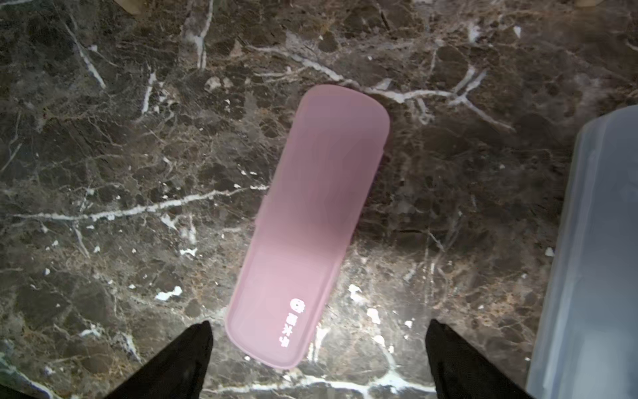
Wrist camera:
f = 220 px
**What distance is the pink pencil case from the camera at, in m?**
About 0.197m from the camera.

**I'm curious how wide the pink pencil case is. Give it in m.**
My estimate is 0.085m.

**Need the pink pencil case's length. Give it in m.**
Approximately 0.239m.

